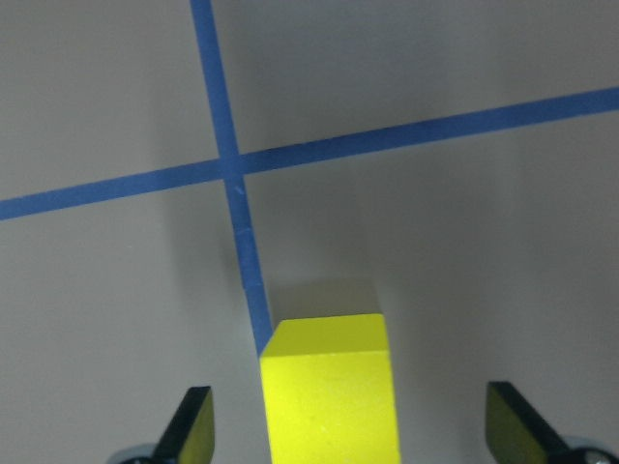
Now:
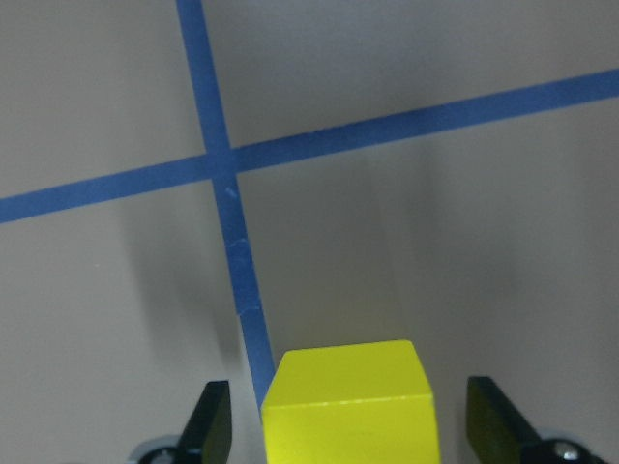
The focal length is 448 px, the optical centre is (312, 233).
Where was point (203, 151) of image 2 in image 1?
[217, 156]
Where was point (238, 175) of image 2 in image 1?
[245, 176]
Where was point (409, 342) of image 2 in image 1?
[381, 315]
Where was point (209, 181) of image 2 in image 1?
[221, 180]
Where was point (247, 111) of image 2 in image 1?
[252, 125]
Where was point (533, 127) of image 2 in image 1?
[484, 143]
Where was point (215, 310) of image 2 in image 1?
[224, 285]
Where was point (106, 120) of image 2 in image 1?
[139, 129]
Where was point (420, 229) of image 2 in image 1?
[391, 224]
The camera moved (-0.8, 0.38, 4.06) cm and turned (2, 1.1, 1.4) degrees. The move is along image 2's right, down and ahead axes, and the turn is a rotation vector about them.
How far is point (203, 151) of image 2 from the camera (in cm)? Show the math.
Same point in image 1: (217, 156)
Lens distortion: small
With the camera's turn undone = (217, 156) rotated by (-2, -1.1, -1.4) degrees = (207, 174)
Shift in y = 174 - 151 = 23 px
Pixels from centre = 174 - 233 = -59 px
Depth = (focal length * move down - pixels from centre * move ahead) / shift = (448 * 0.38 - (-59) * 4.06) / 23 = (170.24 - (-239.54)) / 23 = 409.78 / 23 = 17.8 cm
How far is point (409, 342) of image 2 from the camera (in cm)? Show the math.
Same point in image 1: (381, 315)
Lens distortion: small
With the camera's turn undone = (381, 315) rotated by (-2, -1.1, -1.4) degrees = (375, 329)
Shift in x = 375 - 409 = -34 px
Pixels from centre = 375 - 312 = 63 px
Depth = (focal length * move right - pixels from centre * move ahead) / shift = (448 * (-0.8) - 63 * 4.06) / (-34) = (-358.4 - 255.78) / (-34) = -614.18 / (-34) = 18.1 cm
